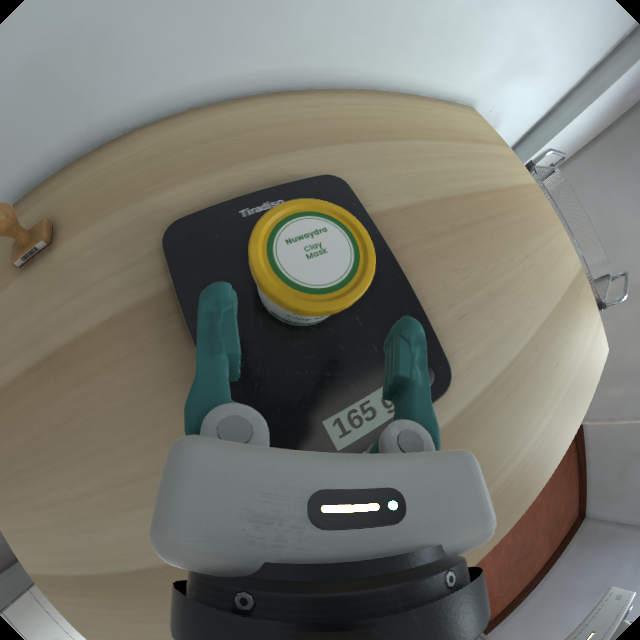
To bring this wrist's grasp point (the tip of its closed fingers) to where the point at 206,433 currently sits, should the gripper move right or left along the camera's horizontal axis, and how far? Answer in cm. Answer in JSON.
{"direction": "left", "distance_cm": 2.6}

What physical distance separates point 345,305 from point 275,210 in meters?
0.065

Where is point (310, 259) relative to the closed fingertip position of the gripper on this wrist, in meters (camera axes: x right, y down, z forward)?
(-0.003, -0.030, 0.012)

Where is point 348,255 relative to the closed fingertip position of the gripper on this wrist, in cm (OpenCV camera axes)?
(1.8, -3.4, 1.7)

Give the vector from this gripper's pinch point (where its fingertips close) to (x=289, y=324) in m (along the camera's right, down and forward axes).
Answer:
(-0.019, 0.004, 0.054)

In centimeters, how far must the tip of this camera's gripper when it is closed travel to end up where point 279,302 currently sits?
2.0

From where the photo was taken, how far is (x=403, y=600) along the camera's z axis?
0.020 meters

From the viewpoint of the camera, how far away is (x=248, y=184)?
216 millimetres

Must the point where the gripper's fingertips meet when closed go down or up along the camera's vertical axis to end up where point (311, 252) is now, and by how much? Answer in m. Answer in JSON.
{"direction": "up", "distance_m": 0.034}

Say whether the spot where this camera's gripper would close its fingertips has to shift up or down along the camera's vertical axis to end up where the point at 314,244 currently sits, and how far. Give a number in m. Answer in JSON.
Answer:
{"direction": "up", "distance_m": 0.039}

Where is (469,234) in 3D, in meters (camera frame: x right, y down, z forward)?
(0.177, -0.101, 0.265)

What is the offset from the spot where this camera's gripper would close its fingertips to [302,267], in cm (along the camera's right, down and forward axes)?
(-0.7, -2.6, 1.0)

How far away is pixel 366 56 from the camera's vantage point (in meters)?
0.241

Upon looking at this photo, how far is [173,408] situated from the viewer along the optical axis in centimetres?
16.2

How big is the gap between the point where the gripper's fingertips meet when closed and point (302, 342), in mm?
56

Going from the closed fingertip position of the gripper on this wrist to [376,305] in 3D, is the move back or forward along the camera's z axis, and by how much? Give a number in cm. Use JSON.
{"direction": "forward", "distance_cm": 7.1}

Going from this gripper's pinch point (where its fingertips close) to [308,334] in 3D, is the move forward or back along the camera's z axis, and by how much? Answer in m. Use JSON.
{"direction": "forward", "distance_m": 0.055}

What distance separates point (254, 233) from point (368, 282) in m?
0.066

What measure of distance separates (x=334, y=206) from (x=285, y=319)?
7.6 cm

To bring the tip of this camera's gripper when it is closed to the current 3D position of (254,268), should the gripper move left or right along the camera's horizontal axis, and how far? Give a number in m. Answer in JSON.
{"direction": "left", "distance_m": 0.030}
